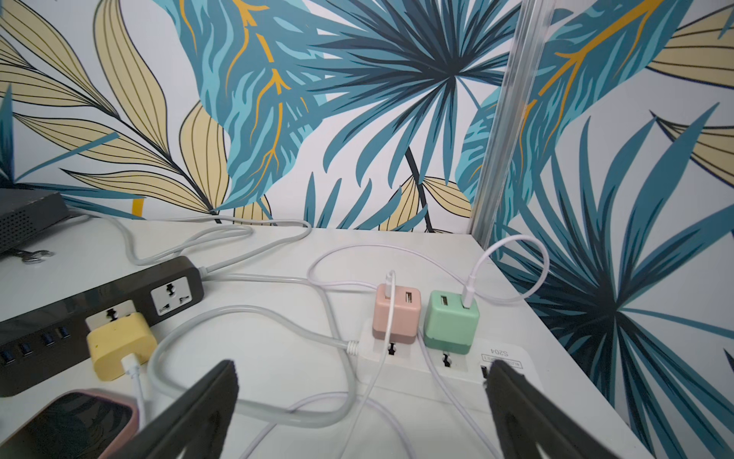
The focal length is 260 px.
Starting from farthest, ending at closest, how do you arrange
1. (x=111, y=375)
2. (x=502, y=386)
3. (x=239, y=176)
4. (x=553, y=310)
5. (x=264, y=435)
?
(x=239, y=176), (x=553, y=310), (x=111, y=375), (x=264, y=435), (x=502, y=386)

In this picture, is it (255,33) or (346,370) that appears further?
(255,33)

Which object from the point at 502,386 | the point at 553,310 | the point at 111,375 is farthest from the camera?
the point at 553,310

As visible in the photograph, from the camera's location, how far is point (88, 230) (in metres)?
0.441

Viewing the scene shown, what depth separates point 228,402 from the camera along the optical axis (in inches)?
3.54

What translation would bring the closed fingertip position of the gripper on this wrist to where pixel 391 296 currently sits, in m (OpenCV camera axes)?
(0.026, 0.005, 0.125)

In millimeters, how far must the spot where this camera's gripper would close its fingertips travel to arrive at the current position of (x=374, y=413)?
155

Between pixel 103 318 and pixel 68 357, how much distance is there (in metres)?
0.037

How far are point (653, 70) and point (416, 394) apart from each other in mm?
369

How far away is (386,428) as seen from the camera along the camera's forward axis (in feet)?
0.680

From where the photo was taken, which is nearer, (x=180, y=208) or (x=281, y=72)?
(x=281, y=72)

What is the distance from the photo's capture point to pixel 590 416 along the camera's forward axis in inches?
8.95

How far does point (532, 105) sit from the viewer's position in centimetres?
42.1

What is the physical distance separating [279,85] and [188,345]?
0.378 metres

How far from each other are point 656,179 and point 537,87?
23.1cm

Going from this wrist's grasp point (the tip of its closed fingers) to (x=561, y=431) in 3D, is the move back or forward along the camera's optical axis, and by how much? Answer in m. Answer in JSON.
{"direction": "back", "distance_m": 0.032}

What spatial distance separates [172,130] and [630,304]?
2.223ft

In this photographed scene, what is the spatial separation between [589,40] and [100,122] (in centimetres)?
74.0

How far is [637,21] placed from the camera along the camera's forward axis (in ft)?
0.876

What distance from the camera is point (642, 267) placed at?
25.8 cm

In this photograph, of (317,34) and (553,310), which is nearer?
(553,310)

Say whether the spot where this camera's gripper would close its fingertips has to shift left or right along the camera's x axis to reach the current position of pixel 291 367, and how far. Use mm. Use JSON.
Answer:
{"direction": "left", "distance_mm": 67}

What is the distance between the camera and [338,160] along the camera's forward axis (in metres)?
0.487

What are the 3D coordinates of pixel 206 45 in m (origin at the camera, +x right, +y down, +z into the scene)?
(-0.244, -0.266, 0.406)

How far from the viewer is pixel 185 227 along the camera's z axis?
18.64 inches

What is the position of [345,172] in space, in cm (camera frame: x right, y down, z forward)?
(-2.9, -9.6, 49.6)

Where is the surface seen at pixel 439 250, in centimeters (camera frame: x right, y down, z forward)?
(14.0, 4.1, 46.1)
